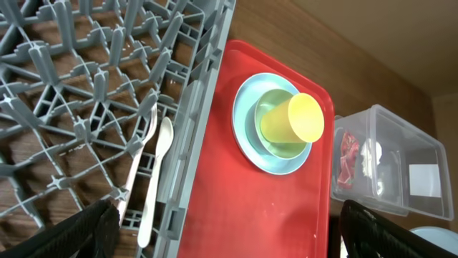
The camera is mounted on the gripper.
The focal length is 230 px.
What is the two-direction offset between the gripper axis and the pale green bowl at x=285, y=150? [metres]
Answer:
right by 0.096 and down by 0.135
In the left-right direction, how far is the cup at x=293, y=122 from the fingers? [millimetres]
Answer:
right by 94
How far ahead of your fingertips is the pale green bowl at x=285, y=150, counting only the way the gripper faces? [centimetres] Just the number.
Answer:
27.0
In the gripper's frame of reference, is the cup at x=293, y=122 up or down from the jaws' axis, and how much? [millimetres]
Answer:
down by 67
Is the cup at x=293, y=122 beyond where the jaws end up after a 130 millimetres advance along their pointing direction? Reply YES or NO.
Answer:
YES
